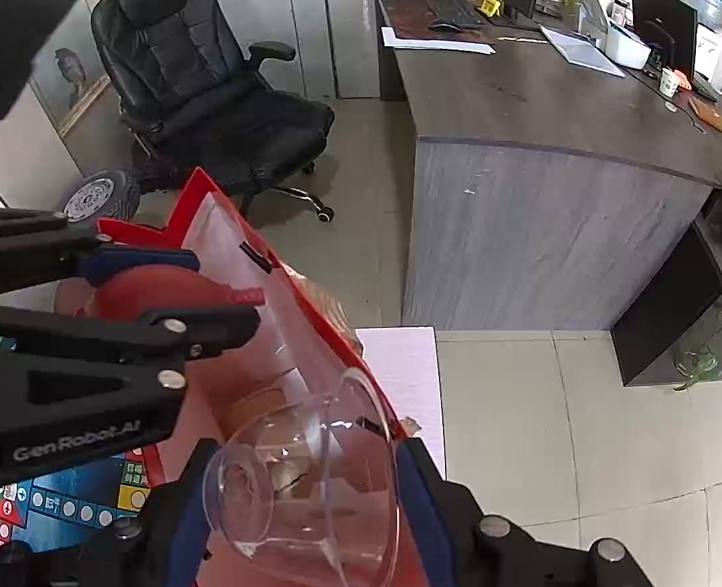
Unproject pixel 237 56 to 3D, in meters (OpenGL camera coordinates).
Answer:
(-0.464, 0.983, -1.431)

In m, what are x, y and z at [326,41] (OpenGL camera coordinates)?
(-0.140, 1.386, -1.949)

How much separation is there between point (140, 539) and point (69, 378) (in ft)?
0.131

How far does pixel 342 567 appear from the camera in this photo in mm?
102

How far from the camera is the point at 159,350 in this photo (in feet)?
0.350

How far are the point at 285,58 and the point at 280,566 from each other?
5.131ft

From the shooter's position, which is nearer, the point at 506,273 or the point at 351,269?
the point at 506,273

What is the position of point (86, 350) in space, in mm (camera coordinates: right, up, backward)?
(-72, -13, -91)

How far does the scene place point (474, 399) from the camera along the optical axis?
1.208 meters

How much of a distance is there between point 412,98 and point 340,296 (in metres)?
0.783

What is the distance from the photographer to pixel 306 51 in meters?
1.999

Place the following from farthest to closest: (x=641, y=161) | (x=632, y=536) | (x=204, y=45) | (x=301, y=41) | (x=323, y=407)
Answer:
(x=301, y=41) > (x=204, y=45) > (x=632, y=536) > (x=641, y=161) > (x=323, y=407)

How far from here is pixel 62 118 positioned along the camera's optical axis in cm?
125.5

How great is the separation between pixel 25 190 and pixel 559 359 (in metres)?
1.878

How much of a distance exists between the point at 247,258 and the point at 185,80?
1539 millimetres

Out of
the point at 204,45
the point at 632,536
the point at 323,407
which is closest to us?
the point at 323,407

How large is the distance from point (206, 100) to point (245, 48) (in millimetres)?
804

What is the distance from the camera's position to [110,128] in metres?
1.551

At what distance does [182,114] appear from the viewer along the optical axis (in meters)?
1.365

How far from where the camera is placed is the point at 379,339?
0.481 metres

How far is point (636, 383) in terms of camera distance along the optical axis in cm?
118.2

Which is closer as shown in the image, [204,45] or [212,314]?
[212,314]
